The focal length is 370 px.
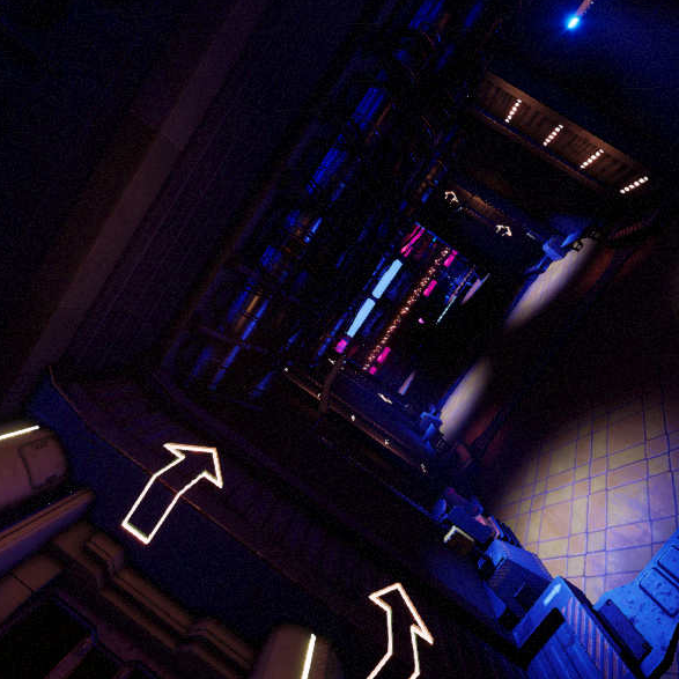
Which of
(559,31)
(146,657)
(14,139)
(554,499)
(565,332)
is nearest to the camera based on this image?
(146,657)

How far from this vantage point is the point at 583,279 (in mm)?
15473

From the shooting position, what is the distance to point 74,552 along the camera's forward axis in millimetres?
4608

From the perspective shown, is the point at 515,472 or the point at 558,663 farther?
the point at 515,472

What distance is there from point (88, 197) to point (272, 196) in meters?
3.66

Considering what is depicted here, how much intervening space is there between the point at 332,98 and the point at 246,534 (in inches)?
309

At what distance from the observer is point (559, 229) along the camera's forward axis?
20.5 metres

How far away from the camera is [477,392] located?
18.4 meters

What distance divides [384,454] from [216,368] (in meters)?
7.39

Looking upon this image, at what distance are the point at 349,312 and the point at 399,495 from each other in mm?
11039

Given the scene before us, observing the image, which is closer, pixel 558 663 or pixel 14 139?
pixel 14 139

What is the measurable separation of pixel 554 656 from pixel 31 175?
425 inches

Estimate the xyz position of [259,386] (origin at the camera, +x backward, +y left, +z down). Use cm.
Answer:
(-986, 213, 128)

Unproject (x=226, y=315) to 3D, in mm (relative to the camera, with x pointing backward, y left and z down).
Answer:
(-8673, 2659, -559)

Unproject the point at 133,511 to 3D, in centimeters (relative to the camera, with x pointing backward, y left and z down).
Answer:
(-501, 282, 237)

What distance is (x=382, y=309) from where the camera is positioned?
4106 centimetres

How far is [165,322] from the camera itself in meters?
7.26

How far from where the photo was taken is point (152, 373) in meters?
7.20

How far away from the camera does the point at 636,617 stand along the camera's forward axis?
5.56 meters

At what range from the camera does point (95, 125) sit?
466cm

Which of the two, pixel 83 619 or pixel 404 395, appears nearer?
pixel 83 619

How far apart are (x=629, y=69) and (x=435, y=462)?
50.4 feet

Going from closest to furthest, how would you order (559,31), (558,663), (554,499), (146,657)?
(146,657) → (558,663) → (554,499) → (559,31)
